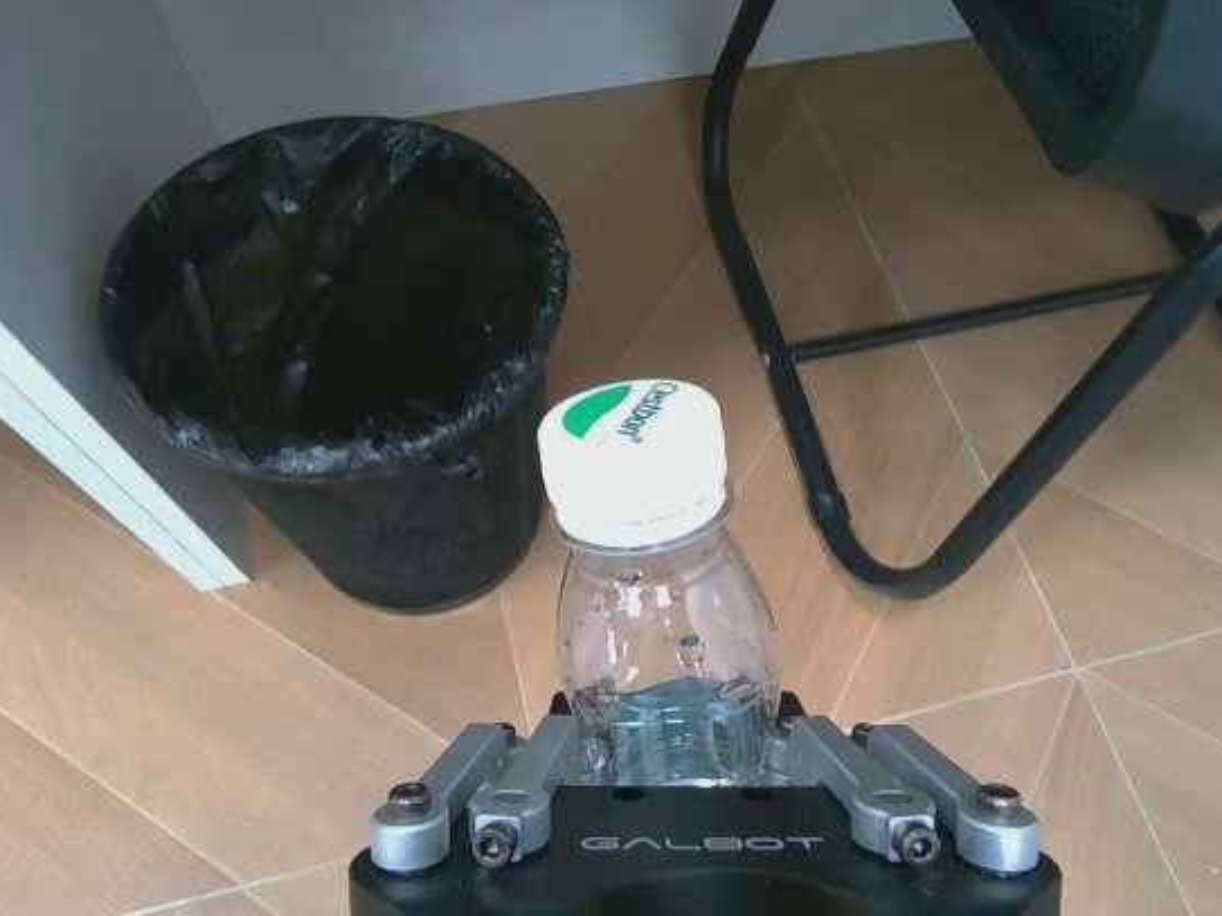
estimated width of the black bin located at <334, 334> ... 22.6cm
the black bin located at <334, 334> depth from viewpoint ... 62.6cm
